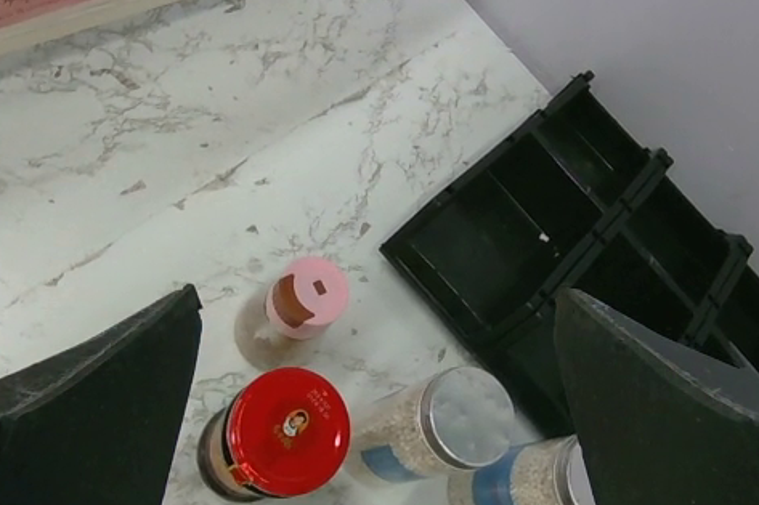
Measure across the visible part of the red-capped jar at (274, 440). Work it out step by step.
Real size ≈ 6.3 cm
Opposite edges: (234, 398), (318, 486)
Size in the image = √((318 - 234)² + (486 - 398)²) = 122 px
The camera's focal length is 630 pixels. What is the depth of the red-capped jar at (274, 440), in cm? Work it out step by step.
Distance = focal length · real size / size in the image = 630 · 6.3 / 122 = 32.5 cm
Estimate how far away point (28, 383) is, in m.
0.092
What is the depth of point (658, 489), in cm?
9.6
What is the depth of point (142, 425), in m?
0.115
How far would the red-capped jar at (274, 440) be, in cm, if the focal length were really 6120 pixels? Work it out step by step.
Distance = focal length · real size / size in the image = 6120 · 6.3 / 122 = 316.0 cm
